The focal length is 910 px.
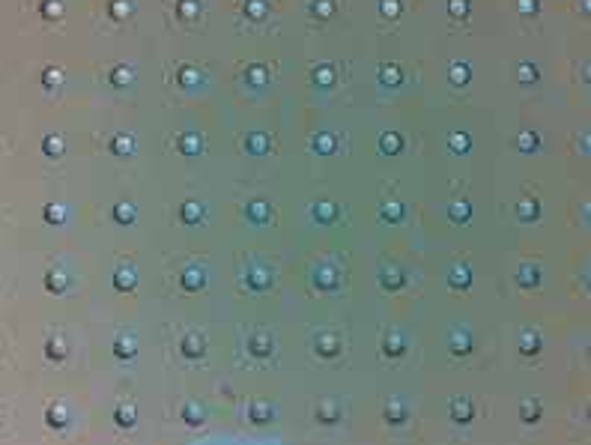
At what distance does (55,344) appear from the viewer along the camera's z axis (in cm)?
34.8

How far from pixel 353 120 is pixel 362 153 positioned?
0.013m

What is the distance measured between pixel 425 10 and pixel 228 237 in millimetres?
112

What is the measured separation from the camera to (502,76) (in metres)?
0.340

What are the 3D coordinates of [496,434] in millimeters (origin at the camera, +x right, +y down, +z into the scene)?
(76, 80, 342)

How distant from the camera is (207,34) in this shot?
34.4 cm

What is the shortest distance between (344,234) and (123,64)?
0.104 metres

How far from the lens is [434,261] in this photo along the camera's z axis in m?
0.342

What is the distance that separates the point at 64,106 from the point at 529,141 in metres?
0.175

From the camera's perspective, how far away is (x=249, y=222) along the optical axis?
0.344 m

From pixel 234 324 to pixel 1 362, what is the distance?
0.088 m

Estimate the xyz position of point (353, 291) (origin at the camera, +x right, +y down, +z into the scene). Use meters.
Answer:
(0.022, 0.026, 0.343)

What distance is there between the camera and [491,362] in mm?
341

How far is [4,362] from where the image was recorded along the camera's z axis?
1.145 feet

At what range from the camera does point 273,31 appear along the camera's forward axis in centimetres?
34.3

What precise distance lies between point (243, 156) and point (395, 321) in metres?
0.084

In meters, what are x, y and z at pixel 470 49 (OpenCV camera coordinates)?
(0.065, -0.065, 0.340)

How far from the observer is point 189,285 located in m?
0.347
